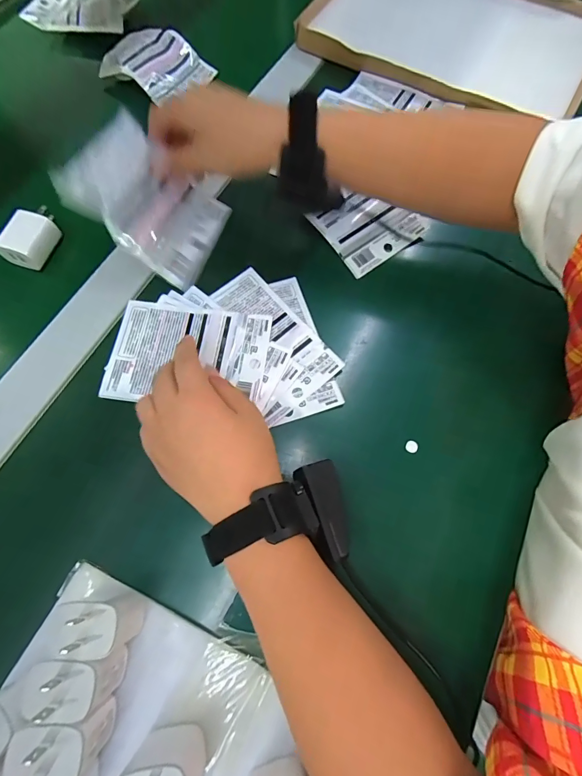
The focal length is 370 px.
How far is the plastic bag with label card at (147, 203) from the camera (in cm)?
33.8
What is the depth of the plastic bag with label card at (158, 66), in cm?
47.4
